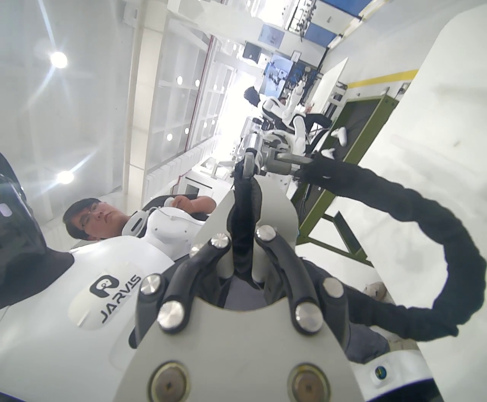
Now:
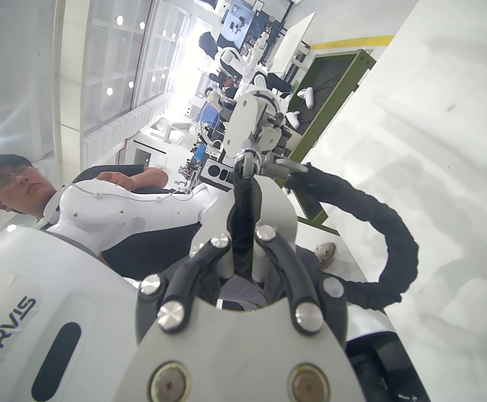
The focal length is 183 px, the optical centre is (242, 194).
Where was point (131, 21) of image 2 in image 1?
[189, 80]
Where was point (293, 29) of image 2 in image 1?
[328, 74]
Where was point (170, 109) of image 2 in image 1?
[217, 149]
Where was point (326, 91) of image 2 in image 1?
[357, 131]
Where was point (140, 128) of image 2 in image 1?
[192, 167]
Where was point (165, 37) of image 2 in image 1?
[215, 91]
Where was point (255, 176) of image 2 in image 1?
moved
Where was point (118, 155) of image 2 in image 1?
[172, 189]
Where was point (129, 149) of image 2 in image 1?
[182, 184]
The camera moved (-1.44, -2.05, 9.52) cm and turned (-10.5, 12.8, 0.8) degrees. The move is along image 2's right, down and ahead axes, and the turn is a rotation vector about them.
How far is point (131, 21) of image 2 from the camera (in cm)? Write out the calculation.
In image 1: (189, 80)
Lens distortion: too large to triangulate
Depth ≈ 424.0 cm
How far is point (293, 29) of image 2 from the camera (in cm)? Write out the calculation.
In image 1: (328, 74)
Lens distortion: too large to triangulate
Depth ≈ 207.8 cm
